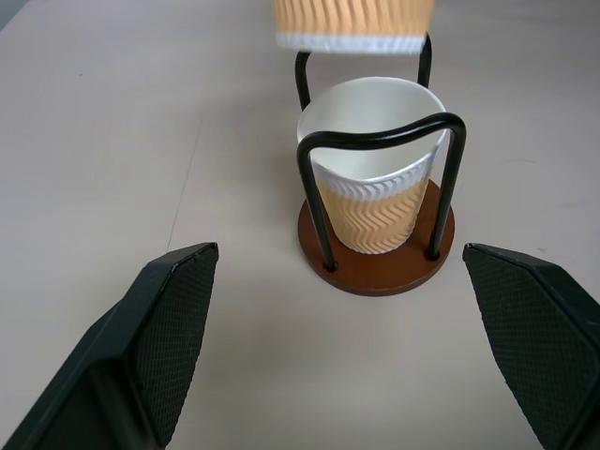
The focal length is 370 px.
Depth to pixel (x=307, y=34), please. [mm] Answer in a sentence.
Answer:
Seen from the camera, pixel (x=307, y=34) lies at a depth of 116 millimeters.
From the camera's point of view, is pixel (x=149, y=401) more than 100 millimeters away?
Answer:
no
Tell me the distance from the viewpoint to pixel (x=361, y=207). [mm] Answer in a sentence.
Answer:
The estimated depth of pixel (x=361, y=207) from the camera is 185 millimeters.
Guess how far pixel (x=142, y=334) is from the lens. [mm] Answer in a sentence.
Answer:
From the lens, pixel (x=142, y=334) is about 62 millimeters away.
